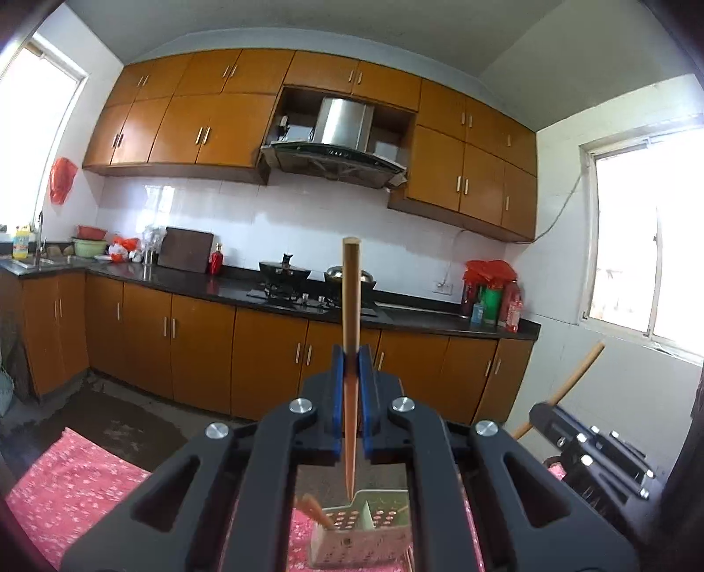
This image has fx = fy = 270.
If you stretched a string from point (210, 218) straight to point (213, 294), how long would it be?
78.3 cm
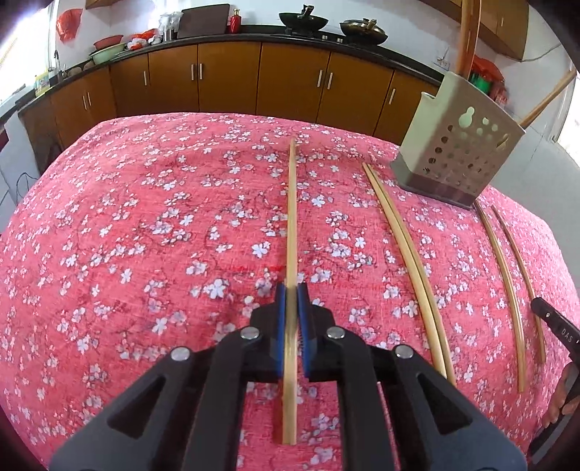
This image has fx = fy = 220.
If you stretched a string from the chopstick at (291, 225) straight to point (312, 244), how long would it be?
2.0 cm
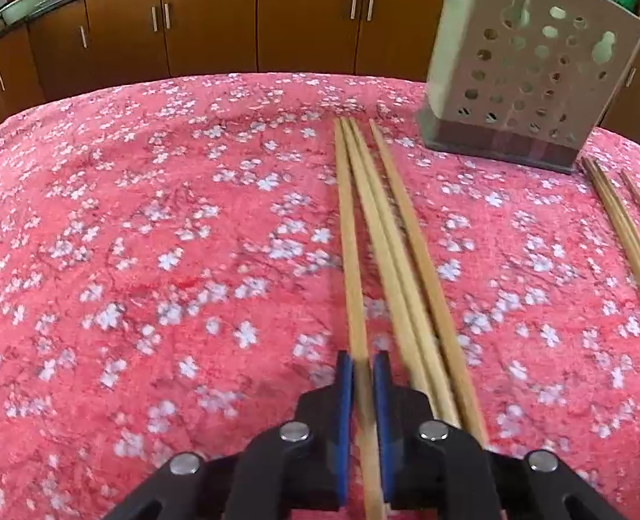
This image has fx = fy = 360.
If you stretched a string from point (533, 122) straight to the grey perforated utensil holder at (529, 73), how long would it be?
4.0 cm
